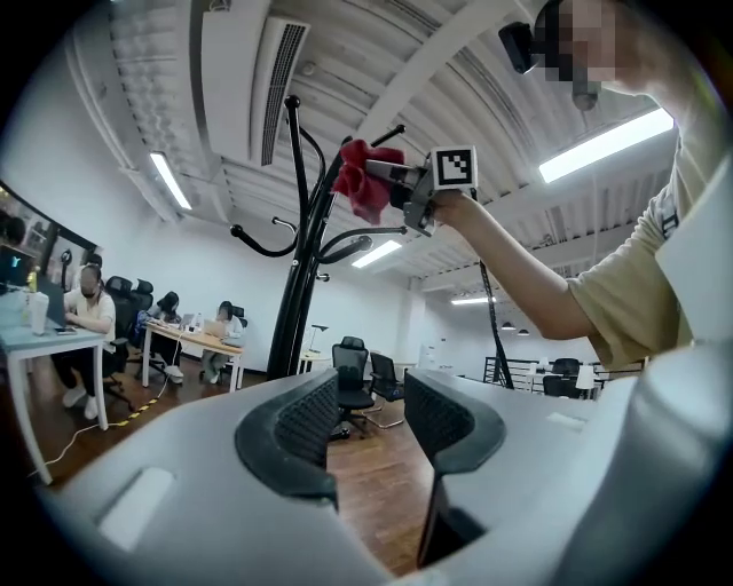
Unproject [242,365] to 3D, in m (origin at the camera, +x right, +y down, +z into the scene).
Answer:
(-1.902, 1.156, 2.118)

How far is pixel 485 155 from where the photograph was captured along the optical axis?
4.021ft

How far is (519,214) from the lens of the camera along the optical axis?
58.06 inches

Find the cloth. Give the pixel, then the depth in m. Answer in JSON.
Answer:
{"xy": [365, 181], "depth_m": 0.282}

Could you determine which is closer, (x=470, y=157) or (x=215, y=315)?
(x=470, y=157)

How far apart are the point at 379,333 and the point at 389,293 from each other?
1.028 meters

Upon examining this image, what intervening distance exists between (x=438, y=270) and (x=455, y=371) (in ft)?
10.622

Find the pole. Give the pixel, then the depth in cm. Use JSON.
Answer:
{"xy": [299, 268], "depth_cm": 26.9}

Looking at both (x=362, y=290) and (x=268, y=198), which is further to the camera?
(x=362, y=290)

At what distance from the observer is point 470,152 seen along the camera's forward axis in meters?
0.193

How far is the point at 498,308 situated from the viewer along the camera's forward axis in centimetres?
457.1

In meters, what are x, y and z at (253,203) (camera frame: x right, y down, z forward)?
(-2.034, -1.502, 2.525)

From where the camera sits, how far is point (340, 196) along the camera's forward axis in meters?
2.234

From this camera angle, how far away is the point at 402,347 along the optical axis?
4222 millimetres

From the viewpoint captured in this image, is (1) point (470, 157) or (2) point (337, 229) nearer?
(1) point (470, 157)

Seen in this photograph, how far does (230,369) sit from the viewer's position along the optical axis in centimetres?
232.6

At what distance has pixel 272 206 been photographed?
8.498 ft

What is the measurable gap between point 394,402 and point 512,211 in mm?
3457

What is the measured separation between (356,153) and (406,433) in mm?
2633
